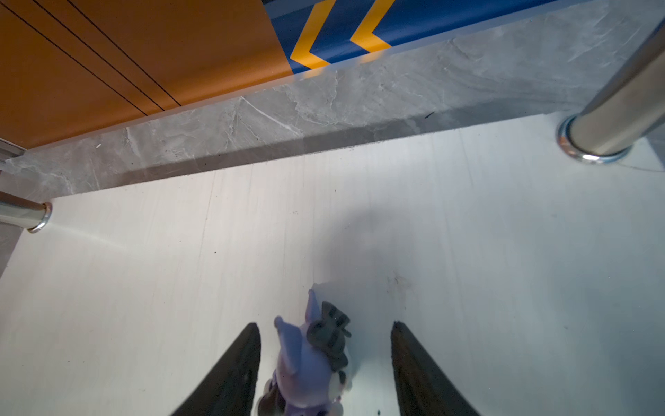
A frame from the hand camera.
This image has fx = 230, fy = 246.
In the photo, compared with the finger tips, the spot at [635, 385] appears lower.
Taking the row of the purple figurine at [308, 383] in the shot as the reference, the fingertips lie above it.
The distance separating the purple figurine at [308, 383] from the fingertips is 1.7 cm.
